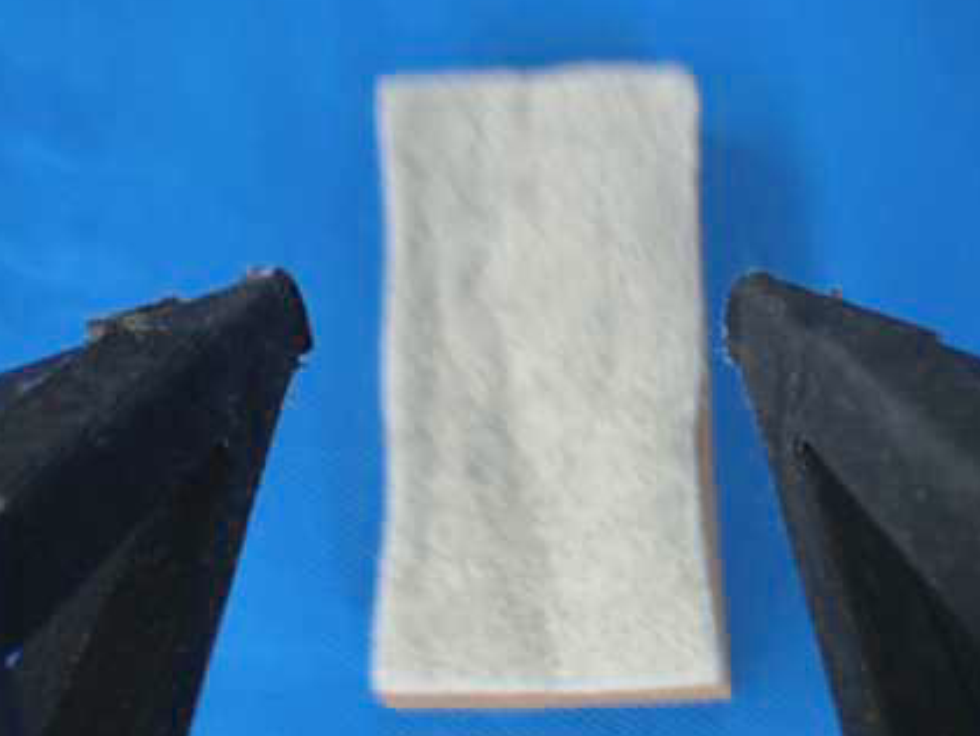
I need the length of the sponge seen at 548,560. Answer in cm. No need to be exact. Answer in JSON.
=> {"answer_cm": 11}
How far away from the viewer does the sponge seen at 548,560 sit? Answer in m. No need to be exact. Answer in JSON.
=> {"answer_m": 0.25}
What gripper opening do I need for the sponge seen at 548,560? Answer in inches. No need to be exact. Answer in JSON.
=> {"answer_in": 2}
